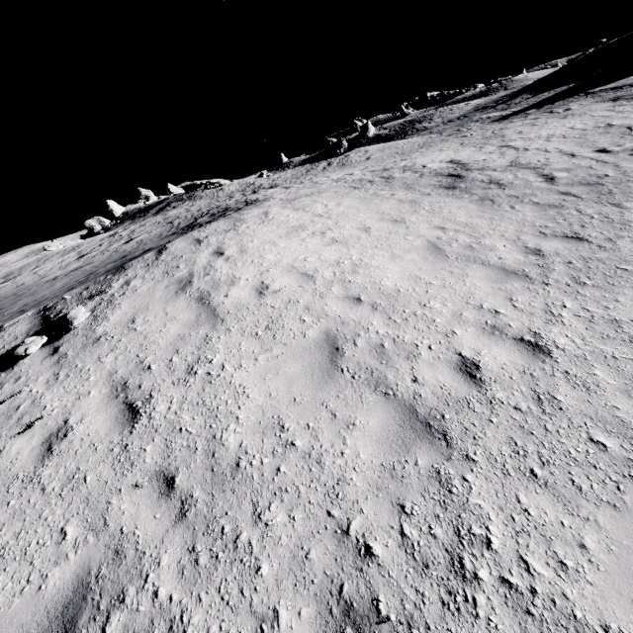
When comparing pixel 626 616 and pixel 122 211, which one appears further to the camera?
pixel 122 211

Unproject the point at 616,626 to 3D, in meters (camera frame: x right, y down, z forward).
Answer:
(2.23, 2.31, 2.35)

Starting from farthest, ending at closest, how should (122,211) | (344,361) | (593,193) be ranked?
(122,211) → (593,193) → (344,361)

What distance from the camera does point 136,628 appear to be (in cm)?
278

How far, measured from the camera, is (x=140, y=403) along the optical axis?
474cm

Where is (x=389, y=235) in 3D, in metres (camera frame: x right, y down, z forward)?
(1.97, -2.18, 8.56)

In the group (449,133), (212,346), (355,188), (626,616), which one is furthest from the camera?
(449,133)

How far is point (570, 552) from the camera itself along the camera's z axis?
273 centimetres

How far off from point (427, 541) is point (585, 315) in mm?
4344

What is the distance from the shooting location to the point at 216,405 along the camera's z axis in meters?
4.50

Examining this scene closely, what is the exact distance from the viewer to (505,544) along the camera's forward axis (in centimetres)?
283

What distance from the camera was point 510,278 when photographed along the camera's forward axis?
6.10 meters

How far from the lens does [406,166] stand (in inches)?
732

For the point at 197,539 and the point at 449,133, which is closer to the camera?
the point at 197,539

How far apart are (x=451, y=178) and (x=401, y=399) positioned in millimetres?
12194

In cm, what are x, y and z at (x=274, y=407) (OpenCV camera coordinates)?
(-58, 125, 433)

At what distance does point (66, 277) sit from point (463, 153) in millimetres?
21036

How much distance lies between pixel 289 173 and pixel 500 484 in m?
36.3

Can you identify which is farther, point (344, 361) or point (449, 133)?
point (449, 133)

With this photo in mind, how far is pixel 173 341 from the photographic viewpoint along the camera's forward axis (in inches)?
227

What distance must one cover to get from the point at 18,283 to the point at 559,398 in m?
24.3

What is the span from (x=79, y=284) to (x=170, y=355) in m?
5.96

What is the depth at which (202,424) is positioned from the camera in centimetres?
428
